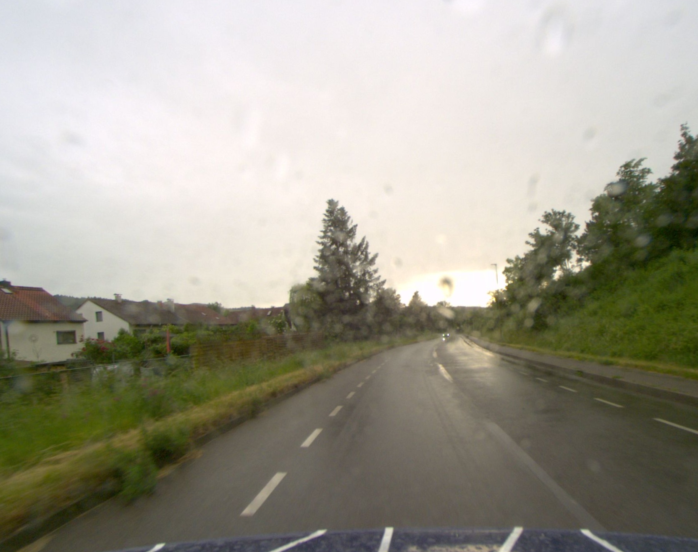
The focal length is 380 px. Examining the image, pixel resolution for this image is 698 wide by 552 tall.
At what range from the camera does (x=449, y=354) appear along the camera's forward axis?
25.3 meters

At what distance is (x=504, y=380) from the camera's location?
1172 centimetres

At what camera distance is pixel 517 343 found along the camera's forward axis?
30.1 meters

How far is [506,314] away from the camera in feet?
198

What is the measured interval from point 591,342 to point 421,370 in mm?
8978

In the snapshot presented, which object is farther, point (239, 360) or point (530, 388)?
point (239, 360)

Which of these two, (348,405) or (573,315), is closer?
(348,405)

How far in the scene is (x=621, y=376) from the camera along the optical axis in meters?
10.2

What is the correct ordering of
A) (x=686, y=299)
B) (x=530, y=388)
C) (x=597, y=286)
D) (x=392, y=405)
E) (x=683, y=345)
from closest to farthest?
(x=392, y=405) → (x=530, y=388) → (x=683, y=345) → (x=686, y=299) → (x=597, y=286)

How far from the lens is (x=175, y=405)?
7482 millimetres

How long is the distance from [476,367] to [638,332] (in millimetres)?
6713

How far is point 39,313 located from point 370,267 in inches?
1255

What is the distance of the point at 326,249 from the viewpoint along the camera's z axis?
41381 millimetres

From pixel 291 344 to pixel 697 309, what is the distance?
2195cm

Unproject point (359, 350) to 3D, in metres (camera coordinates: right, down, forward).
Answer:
(0.81, 5.31, 26.72)

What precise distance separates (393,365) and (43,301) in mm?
37337

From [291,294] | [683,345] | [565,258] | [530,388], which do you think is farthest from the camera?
[291,294]

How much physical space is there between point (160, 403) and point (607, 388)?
10571 millimetres

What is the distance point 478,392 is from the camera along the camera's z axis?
9505 mm

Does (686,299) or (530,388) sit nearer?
(530,388)

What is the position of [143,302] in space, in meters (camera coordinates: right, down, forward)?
(-27.45, 3.90, 55.31)

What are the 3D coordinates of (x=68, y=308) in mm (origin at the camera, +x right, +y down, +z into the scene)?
(-26997, 3455, 40515)

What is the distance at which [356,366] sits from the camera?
1840cm
